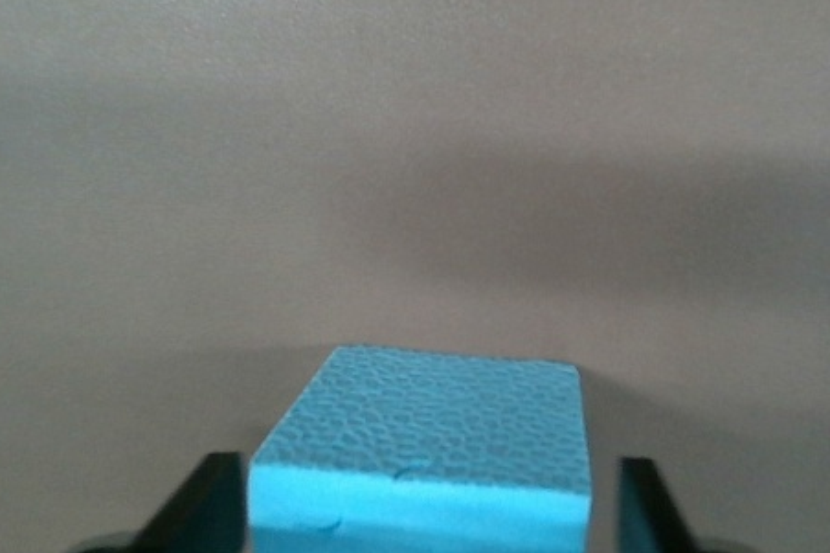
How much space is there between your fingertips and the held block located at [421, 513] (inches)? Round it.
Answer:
About 2in.
